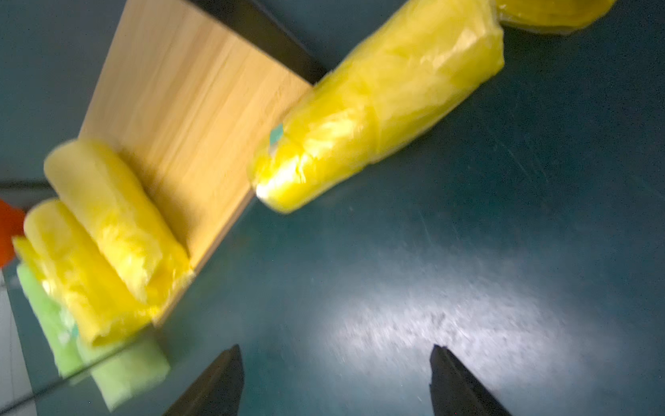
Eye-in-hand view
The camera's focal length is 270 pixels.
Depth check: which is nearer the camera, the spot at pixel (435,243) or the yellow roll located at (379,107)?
yellow roll located at (379,107)
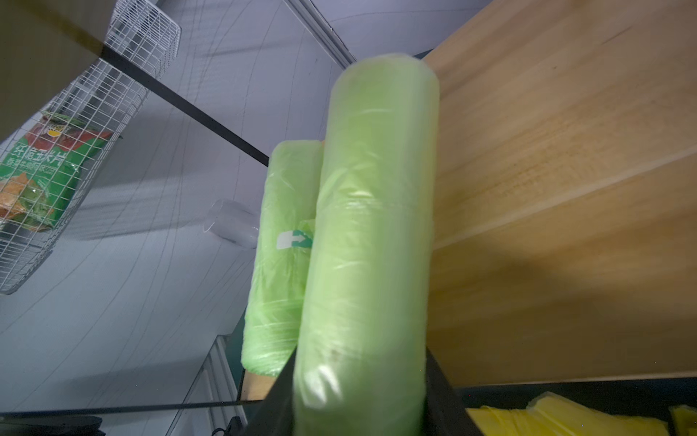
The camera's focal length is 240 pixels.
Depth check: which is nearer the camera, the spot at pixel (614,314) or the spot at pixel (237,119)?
spot at pixel (614,314)
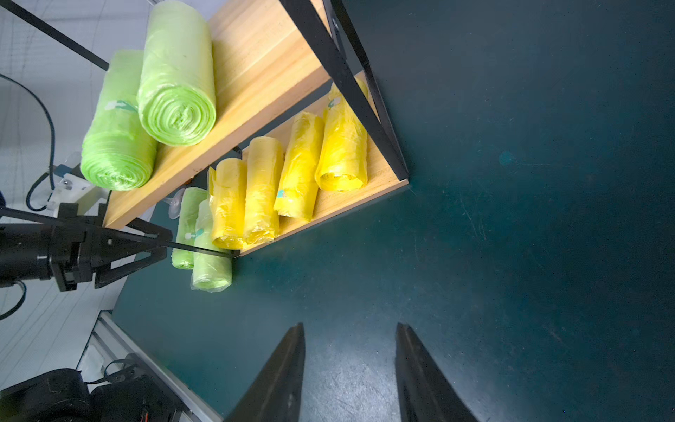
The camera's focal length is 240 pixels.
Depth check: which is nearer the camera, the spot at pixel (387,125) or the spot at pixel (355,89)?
spot at pixel (355,89)
